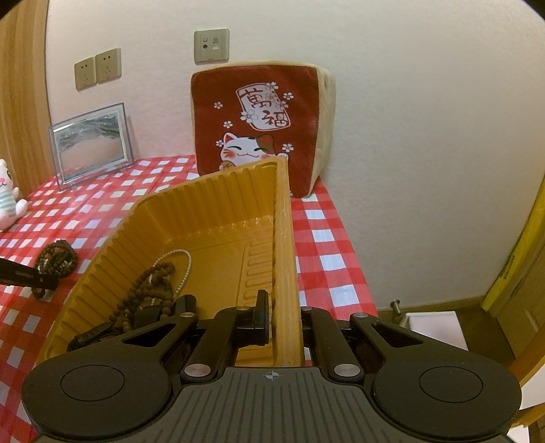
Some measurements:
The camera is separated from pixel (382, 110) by 56cm.
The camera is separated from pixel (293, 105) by 35cm.
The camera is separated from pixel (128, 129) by 56cm.
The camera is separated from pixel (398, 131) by 59cm.
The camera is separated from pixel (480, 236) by 80cm.
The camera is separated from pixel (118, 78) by 48cm.
